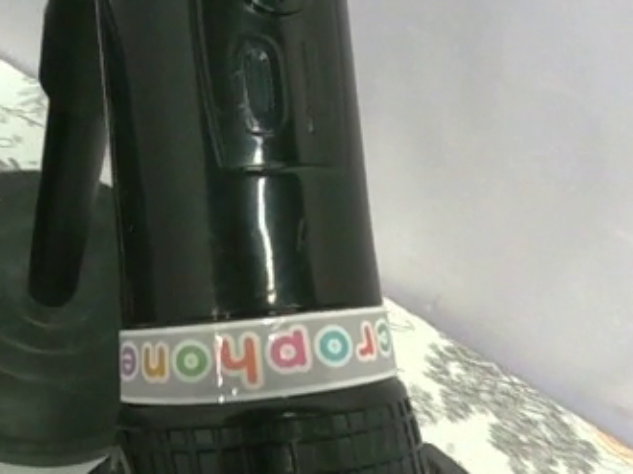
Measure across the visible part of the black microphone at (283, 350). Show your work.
Physical span ≈ 3.5 cm
Endpoints: (121, 356), (391, 347)
Span in the image = √((391 − 121)² + (356 − 347)²) = 270 px
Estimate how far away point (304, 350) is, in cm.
10.0
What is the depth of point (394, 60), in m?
0.278
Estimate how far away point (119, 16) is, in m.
0.107
